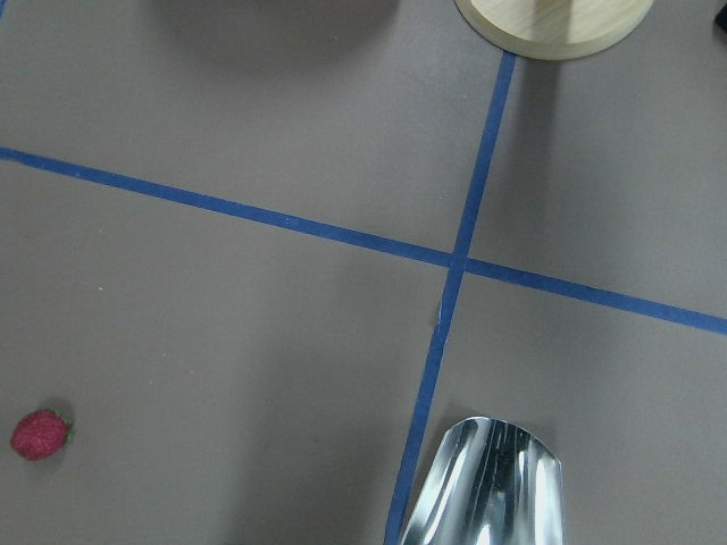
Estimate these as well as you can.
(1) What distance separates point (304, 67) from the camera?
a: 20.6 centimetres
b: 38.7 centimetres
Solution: b: 38.7 centimetres
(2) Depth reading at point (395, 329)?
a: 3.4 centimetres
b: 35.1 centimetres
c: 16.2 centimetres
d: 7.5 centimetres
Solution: b: 35.1 centimetres
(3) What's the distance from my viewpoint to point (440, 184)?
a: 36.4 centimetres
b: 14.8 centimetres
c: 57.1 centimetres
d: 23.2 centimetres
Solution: a: 36.4 centimetres
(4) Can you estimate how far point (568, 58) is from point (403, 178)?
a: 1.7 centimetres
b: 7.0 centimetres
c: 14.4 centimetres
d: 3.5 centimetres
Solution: c: 14.4 centimetres
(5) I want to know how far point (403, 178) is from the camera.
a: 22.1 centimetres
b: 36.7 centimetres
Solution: b: 36.7 centimetres
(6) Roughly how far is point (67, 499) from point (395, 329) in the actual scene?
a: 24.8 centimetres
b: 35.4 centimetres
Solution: a: 24.8 centimetres
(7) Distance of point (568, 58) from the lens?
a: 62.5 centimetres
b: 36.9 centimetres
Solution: b: 36.9 centimetres
